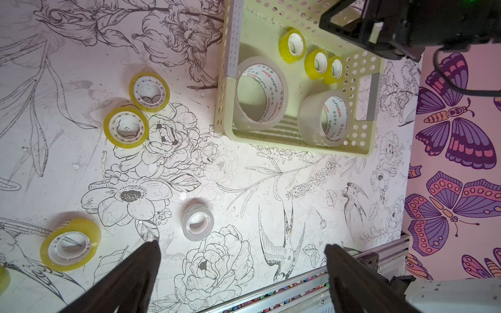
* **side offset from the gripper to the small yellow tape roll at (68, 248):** 8.1 in left
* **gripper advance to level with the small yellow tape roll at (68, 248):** 3.0 in
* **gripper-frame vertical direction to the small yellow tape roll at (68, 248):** down
